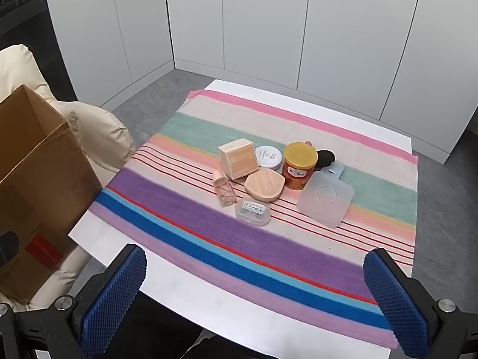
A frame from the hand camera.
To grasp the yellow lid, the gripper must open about 5.6 cm.
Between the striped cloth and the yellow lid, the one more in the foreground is the striped cloth.
